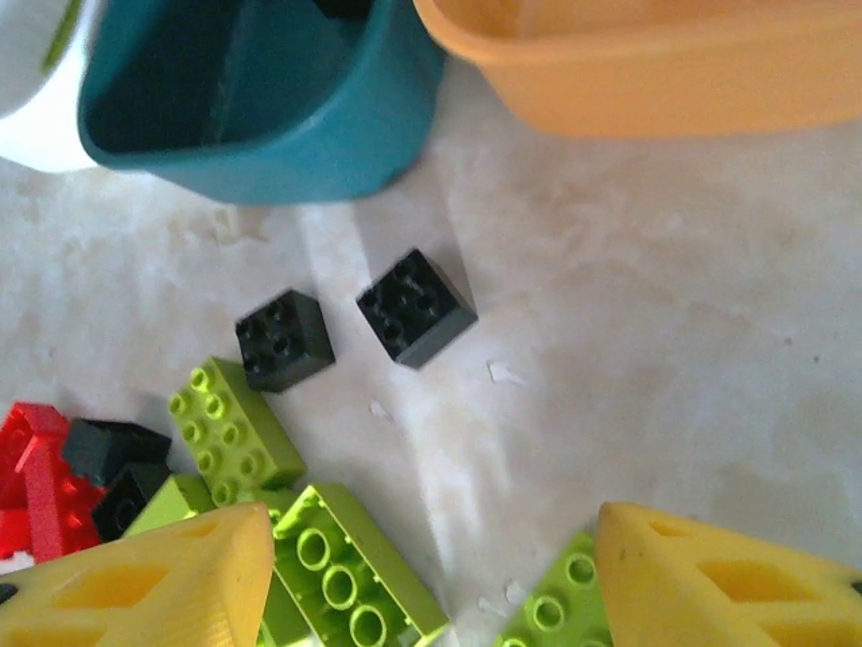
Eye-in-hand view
**Question:** Which side edge, right or left, would the teal tub near column 249, row 101 leave the frame through if it took the shortest horizontal path out?
**Answer:** left

**Question:** Of the two upright gridlines in a rule-of-thirds overlay, which one, right or left, is more distant from the orange plastic tub near column 582, row 68?
**Answer:** left

